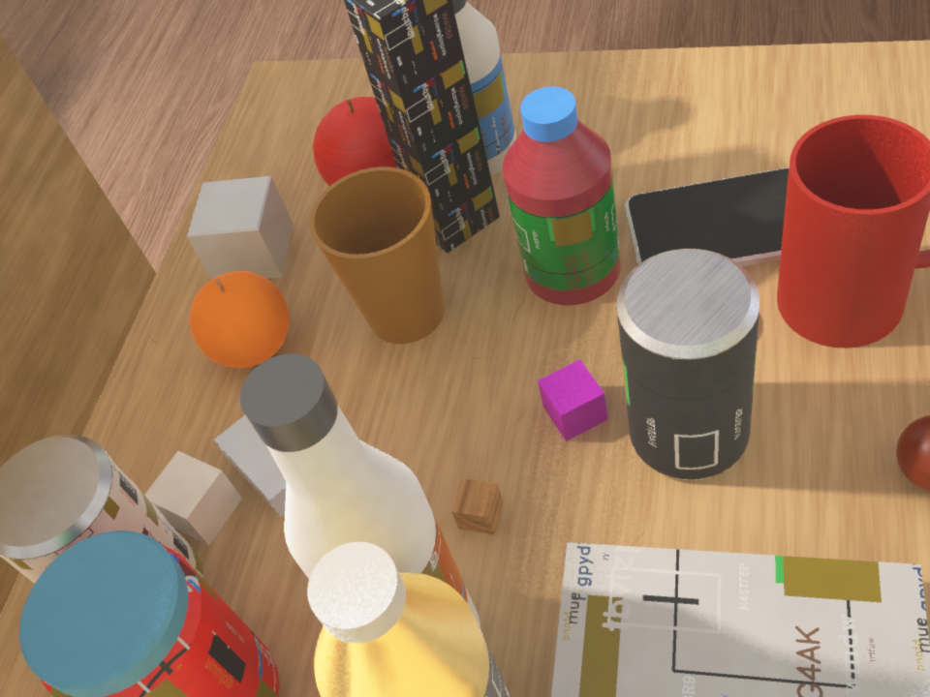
Between the cube located at (x=194, y=497) and the block located at (x=241, y=227), the one closer to the camera is the cube.
Between the can located at (x=689, y=360) and the bottle located at (x=562, y=201), the one closer to the camera is the can.
Between the spot at pixel (x=687, y=441) and the spot at pixel (x=316, y=509), the one closer to the camera is the spot at pixel (x=316, y=509).
Between the spot at pixel (x=92, y=558) and the spot at pixel (x=481, y=605), the one closer to the camera is the spot at pixel (x=92, y=558).
The spot at pixel (x=893, y=594) has a depth from the camera of 19.0 inches.
Looking through the camera, the spot at pixel (x=658, y=559) is about 20.3 inches away.
